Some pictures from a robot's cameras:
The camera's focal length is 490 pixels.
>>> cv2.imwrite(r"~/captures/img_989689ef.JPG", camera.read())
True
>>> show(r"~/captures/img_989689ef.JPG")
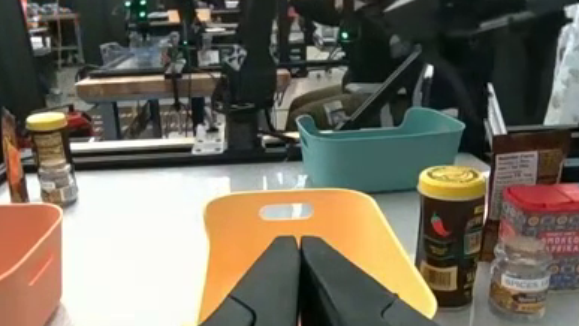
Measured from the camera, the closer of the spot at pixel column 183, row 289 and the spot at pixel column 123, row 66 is the spot at pixel column 183, row 289.
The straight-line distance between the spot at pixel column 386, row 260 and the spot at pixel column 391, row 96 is 17.9 in.
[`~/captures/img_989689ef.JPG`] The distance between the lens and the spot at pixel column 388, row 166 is 24.2 in.
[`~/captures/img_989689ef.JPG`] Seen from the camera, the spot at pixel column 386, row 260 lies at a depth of 13.5 in.
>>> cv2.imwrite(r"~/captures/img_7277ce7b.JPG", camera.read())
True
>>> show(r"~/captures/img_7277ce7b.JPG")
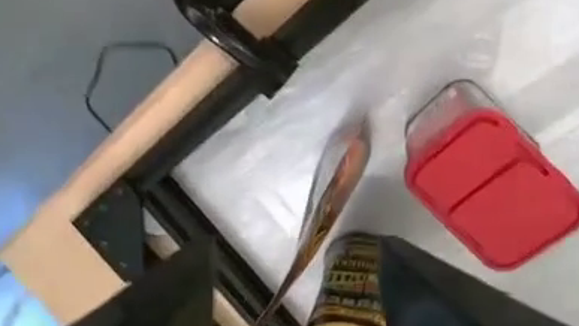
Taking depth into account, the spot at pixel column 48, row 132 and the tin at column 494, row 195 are 53.8 in apart.
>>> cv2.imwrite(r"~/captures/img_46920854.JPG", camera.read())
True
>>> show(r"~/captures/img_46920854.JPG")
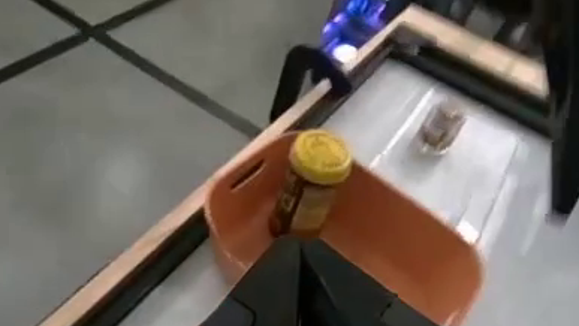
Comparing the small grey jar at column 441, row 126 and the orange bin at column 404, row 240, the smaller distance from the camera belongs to the orange bin.
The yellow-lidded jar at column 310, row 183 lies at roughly 15.3 in from the camera.
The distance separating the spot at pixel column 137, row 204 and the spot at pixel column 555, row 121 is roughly 55.8 in.
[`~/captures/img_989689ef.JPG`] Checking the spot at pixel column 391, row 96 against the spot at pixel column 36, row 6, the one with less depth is the spot at pixel column 391, row 96.
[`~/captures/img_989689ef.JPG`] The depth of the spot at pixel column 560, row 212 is 15.5 in.
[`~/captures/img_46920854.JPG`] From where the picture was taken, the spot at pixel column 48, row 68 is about 71.1 in away.
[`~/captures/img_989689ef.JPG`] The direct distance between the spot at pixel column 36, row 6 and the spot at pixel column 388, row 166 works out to 164.4 in.
